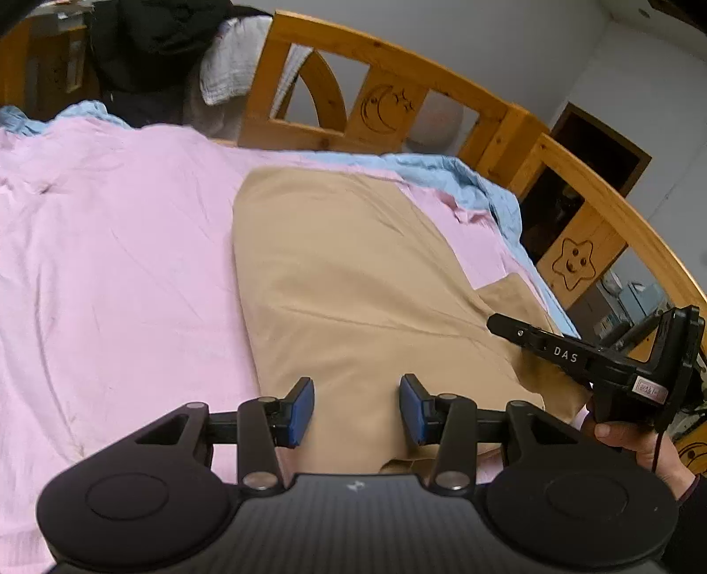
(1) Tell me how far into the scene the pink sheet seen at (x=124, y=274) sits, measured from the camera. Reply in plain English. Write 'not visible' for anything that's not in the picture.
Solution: I'd say 24.1 centimetres.
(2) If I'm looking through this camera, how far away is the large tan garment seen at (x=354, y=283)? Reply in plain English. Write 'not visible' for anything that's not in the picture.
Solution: Its depth is about 20.9 centimetres.
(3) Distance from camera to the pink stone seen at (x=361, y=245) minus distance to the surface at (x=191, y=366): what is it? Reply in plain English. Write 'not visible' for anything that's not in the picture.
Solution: not visible
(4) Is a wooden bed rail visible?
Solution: yes
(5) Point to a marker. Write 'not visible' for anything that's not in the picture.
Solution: not visible
